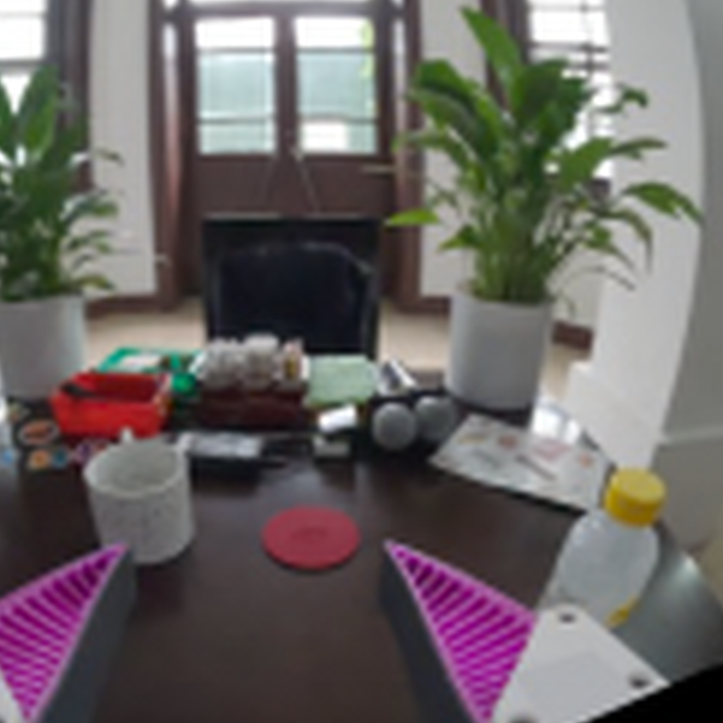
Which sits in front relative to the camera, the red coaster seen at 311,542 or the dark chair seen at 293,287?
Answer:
the red coaster
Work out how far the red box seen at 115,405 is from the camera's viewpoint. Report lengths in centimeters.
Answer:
57 centimeters
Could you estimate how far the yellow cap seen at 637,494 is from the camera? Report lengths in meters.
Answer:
0.26 meters
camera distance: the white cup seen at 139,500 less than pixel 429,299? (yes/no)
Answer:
yes
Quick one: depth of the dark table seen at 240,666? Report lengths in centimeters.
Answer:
32 centimeters
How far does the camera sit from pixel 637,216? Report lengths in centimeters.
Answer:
66 centimeters
